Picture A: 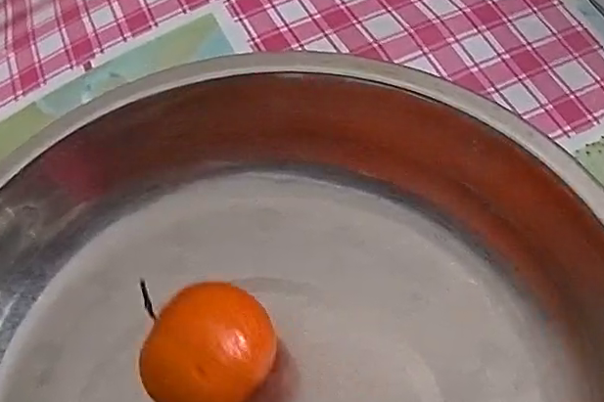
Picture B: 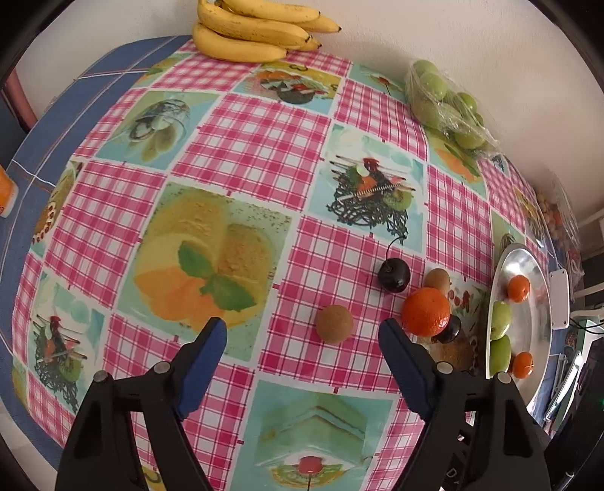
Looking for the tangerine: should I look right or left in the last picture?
right
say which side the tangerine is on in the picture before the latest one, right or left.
left
